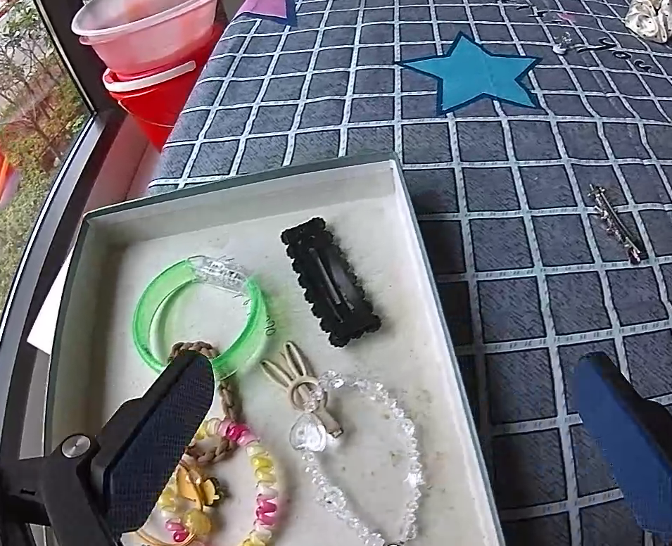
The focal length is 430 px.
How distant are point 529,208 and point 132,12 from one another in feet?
3.839

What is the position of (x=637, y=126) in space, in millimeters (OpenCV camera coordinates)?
(233, -111, 264)

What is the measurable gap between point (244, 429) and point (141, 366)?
0.261 ft

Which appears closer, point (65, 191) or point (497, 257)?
point (497, 257)

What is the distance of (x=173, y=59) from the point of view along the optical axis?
0.859m

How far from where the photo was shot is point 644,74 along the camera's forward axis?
0.986ft

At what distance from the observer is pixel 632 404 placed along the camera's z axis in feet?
0.234

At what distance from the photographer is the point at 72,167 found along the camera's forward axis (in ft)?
3.127

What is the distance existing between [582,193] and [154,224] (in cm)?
27.7

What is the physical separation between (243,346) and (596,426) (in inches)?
6.28

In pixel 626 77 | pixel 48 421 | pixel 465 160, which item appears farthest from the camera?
pixel 626 77

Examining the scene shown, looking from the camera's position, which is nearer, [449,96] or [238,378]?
[238,378]

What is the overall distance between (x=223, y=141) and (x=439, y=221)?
0.178 meters

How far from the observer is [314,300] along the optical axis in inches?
8.84

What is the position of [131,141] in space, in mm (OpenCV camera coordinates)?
(-619, -372, 1151)

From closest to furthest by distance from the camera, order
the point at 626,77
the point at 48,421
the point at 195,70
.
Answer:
the point at 48,421 → the point at 626,77 → the point at 195,70

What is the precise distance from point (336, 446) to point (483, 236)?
141 mm

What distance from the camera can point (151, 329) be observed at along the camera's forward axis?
0.775 ft

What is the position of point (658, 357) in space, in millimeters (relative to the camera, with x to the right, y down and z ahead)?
(169, 51, 181)

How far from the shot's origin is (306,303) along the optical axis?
0.231 meters

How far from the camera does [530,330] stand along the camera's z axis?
206 mm

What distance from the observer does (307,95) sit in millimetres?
336

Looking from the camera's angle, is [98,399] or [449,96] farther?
[449,96]
